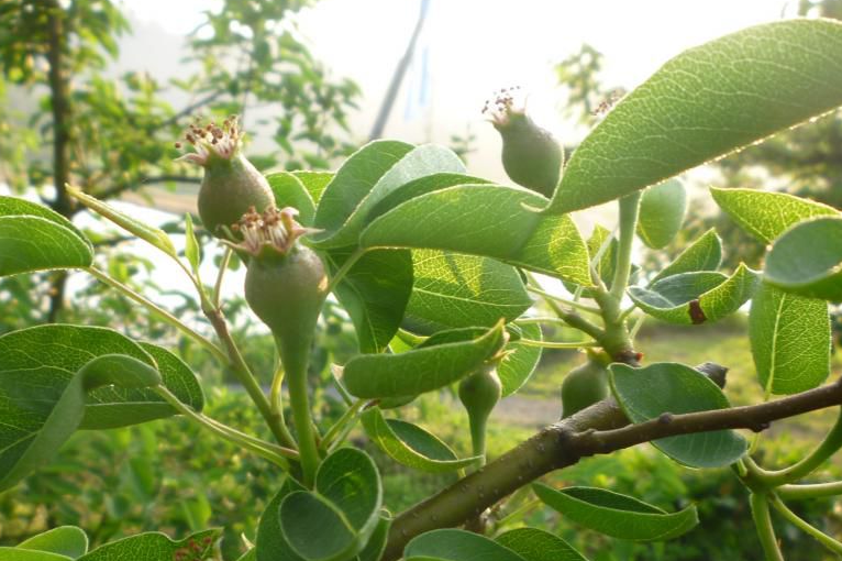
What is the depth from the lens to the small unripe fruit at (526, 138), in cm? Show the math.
Edge pixels: (488, 99), (555, 190)
Physical size parallel to the image plane ≈ 2.9 cm
Size in the image = sqrt((555 - 488)^2 + (190 - 99)^2) = 113 px
Focal length ≈ 860 px
Distance from the camera = focal length * physical size / size in the image = 860 * 2.9 / 113 = 22.1 cm
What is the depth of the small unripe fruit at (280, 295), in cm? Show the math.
Edge pixels: (297, 245), (297, 345)
Physical size parallel to the image plane ≈ 2.0 cm
Size in the image = 345 - 245 = 100 px
Distance from the camera = focal length * physical size / size in the image = 860 * 2.0 / 100 = 17.2 cm
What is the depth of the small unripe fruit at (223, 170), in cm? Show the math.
Edge pixels: (190, 124), (238, 223)
Physical size parallel to the image plane ≈ 2.4 cm
Size in the image = sqrt((238 - 190)^2 + (223 - 124)^2) = 110 px
Distance from the camera = focal length * physical size / size in the image = 860 * 2.4 / 110 = 18.8 cm
